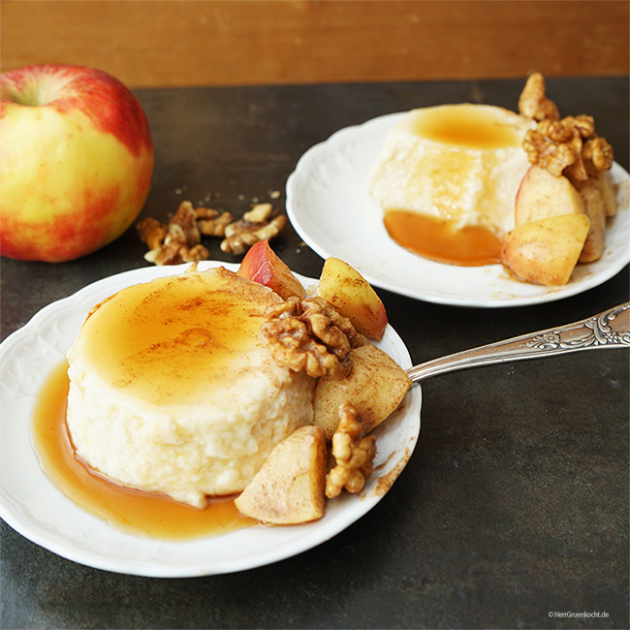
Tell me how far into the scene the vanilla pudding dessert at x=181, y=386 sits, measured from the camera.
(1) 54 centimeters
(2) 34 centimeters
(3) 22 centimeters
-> (2) 34 centimeters
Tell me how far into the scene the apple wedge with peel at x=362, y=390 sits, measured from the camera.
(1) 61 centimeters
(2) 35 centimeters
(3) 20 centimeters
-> (2) 35 centimeters
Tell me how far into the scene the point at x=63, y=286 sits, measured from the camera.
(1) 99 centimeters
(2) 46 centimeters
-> (2) 46 centimeters
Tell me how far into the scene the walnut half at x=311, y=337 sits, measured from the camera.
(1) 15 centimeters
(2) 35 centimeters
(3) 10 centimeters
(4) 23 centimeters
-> (2) 35 centimeters
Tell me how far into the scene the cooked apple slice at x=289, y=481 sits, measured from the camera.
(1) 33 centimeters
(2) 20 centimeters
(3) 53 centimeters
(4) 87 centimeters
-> (1) 33 centimeters
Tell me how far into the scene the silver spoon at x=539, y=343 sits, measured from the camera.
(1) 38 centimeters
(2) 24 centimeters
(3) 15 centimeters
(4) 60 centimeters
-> (1) 38 centimeters
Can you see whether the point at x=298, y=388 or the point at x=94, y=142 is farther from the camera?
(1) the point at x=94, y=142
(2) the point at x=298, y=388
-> (1) the point at x=94, y=142
